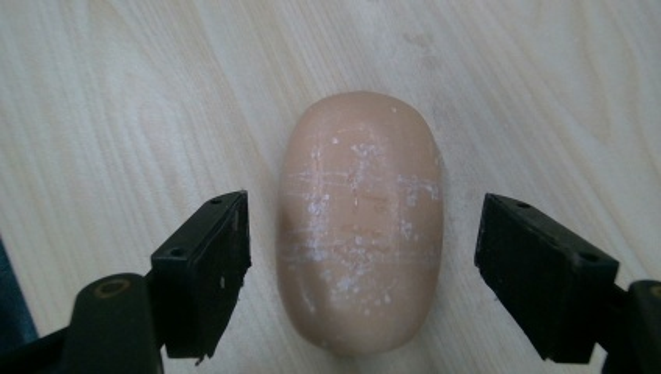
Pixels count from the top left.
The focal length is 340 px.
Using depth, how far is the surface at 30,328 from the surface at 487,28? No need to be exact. approx 22 centimeters
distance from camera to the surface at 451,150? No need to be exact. The depth is 14 centimeters.
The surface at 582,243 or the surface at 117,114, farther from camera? The surface at 117,114 is the more distant one.
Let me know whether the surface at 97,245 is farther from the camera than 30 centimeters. Nope.
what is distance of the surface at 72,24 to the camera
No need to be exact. 14 centimeters.
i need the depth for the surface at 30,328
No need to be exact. The depth is 13 centimeters.
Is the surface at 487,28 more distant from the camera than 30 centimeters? Nope.
